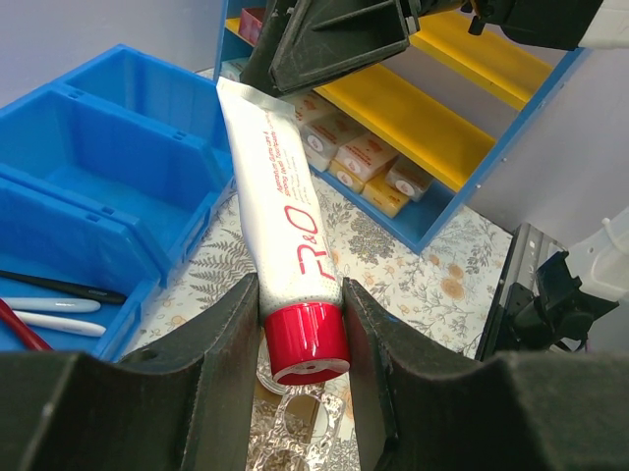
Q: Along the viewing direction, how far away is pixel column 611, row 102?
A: Around 60.2 centimetres.
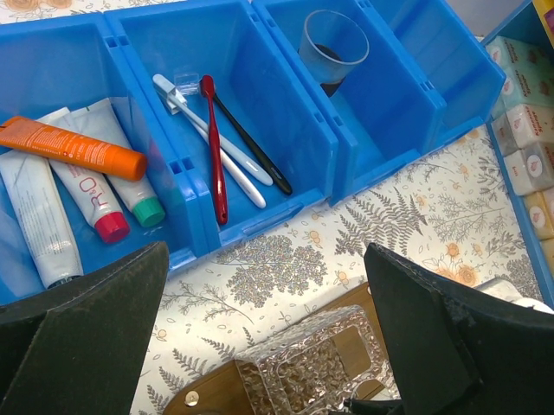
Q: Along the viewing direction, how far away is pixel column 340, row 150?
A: Around 34.7 centimetres.
